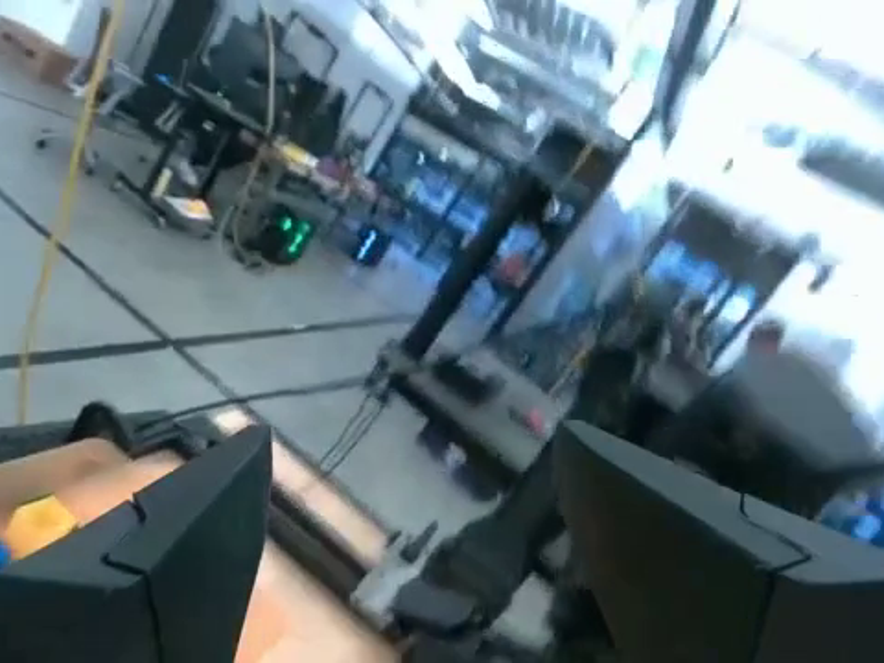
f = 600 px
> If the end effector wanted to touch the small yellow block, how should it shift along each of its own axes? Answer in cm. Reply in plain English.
Shift 25.1 cm to the left, 23.7 cm down and 28.5 cm forward.
